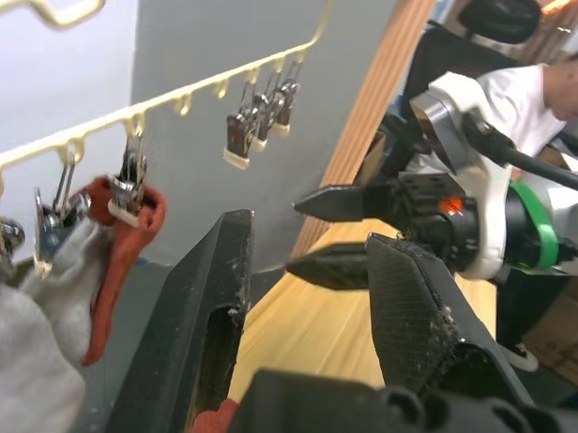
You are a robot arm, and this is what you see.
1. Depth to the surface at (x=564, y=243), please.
21.4 cm.
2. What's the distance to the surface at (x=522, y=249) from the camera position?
21.6 cm.
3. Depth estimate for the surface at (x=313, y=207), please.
24.7 cm.
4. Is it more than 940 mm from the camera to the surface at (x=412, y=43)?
No.
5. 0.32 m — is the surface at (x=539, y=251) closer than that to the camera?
Yes.
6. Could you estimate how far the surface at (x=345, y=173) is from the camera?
61.6 cm.
